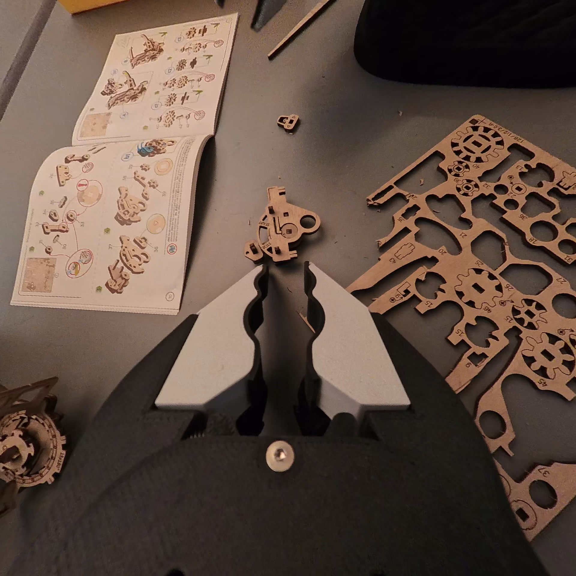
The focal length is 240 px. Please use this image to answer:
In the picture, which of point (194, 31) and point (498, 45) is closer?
point (498, 45)

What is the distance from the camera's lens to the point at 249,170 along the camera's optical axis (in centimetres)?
18.5

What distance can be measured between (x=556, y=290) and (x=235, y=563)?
0.177m

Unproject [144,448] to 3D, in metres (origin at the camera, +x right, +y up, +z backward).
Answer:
(-0.033, -0.037, -0.055)

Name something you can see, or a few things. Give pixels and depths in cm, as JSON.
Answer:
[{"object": "small wooden assembly", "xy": [285, 226], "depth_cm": 15.6}, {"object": "table", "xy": [249, 93], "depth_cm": 20.9}]

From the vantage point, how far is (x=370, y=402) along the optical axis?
0.209 feet

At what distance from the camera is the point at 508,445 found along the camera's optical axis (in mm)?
113

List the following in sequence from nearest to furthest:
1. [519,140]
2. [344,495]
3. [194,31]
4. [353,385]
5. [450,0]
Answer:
[344,495] < [353,385] < [519,140] < [450,0] < [194,31]

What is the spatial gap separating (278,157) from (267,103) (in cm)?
5.8

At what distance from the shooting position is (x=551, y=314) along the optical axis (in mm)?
123

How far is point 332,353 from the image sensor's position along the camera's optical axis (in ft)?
0.256

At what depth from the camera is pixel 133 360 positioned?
15.6cm

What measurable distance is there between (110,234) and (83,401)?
0.373 feet

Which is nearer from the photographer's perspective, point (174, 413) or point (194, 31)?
point (174, 413)

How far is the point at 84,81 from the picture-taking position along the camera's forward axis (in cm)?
25.2

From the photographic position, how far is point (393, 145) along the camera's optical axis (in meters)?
0.171

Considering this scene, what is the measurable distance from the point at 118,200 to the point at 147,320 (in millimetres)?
94

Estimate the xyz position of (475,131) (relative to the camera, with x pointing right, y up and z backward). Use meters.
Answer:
(0.124, 0.104, -0.161)
